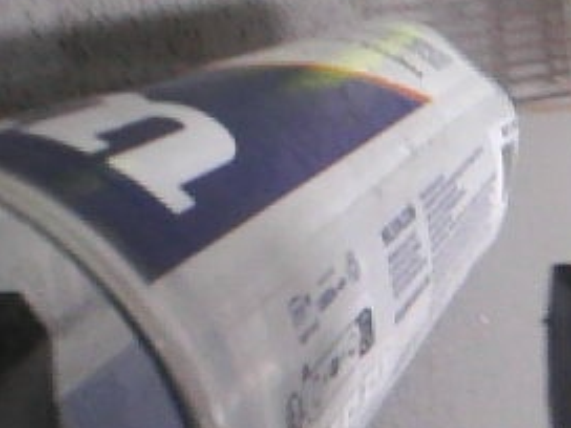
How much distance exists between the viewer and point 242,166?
13.3 cm

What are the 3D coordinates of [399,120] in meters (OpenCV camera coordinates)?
(0.020, -0.017, 0.181)

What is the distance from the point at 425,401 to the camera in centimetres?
42.5

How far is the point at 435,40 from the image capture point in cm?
23.1

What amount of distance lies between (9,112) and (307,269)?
0.08 meters

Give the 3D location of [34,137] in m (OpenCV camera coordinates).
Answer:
(-0.029, -0.009, 0.121)

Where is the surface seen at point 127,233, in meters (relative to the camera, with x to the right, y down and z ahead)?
(-0.017, 0.002, 0.109)

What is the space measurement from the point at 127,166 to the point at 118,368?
0.198 ft

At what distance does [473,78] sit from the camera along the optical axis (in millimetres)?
230

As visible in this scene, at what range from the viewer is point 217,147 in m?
0.13

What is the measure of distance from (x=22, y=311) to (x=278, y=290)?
0.03m

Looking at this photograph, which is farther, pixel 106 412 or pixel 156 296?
pixel 106 412

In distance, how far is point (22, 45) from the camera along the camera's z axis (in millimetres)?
193

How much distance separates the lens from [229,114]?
0.14 metres

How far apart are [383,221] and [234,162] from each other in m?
0.03

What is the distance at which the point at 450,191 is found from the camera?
18.5cm

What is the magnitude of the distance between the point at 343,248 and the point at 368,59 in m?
0.06

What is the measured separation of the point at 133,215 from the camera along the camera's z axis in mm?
113

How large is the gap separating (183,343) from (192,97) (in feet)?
0.16
